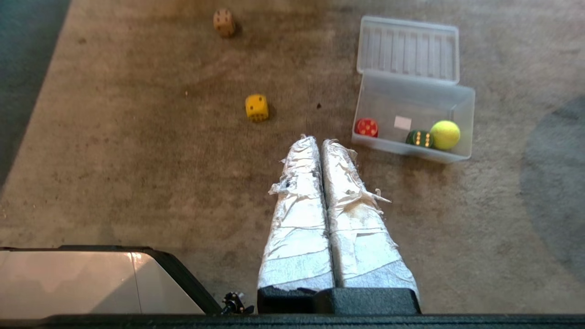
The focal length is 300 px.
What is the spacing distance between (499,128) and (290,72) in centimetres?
54.9

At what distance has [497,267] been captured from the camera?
64.8 centimetres

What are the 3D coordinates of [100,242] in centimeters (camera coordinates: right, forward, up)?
(-44.4, 67.1, -17.2)

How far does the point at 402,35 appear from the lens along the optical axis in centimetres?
80.8

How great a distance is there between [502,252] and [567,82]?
0.504 m

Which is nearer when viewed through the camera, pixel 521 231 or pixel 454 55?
pixel 521 231

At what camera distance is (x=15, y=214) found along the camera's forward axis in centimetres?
69.1

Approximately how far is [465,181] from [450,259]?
7.34 inches

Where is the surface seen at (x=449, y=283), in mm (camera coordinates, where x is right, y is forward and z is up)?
(335, 638, -253)

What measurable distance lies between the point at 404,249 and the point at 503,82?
1.719ft

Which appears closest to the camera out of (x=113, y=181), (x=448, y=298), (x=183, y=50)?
(x=448, y=298)

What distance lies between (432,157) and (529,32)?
0.507 meters

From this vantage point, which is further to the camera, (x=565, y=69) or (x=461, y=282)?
(x=565, y=69)

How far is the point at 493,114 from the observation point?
0.748m

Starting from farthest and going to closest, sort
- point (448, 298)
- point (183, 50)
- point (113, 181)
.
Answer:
1. point (183, 50)
2. point (113, 181)
3. point (448, 298)

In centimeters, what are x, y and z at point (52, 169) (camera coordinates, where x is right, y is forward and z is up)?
(-59.5, 72.0, -0.7)

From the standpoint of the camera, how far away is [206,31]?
82.5 cm

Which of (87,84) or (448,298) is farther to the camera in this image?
(87,84)

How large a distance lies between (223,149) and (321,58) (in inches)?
14.00

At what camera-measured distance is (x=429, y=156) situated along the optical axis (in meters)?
0.683

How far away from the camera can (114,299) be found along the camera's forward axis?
0.409 m

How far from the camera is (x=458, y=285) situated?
0.637 m

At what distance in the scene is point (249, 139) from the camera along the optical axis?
0.733m
